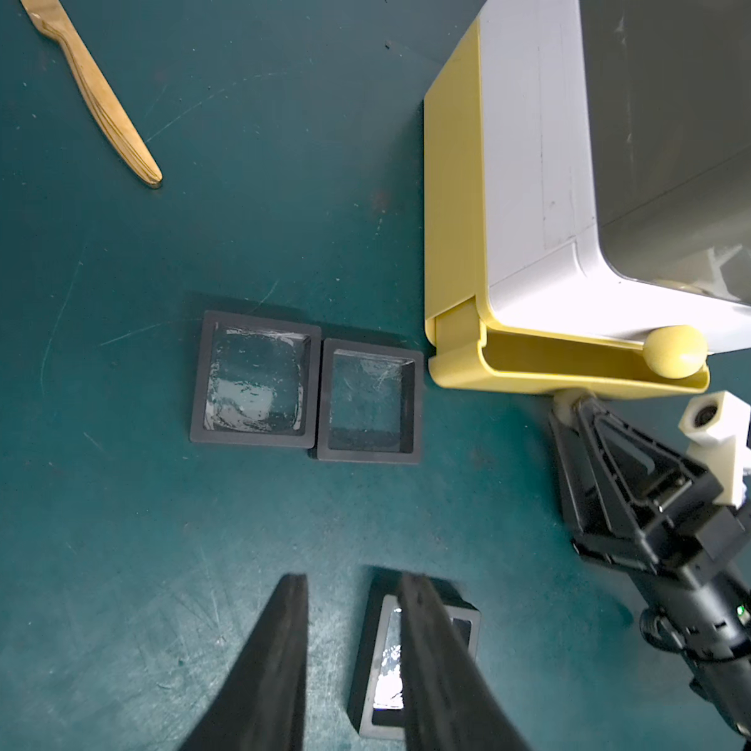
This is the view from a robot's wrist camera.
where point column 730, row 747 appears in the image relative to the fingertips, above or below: Below.
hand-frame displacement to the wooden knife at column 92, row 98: 6in to the left; 4in up; 9in forward.
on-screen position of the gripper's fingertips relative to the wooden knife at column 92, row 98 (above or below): Below.
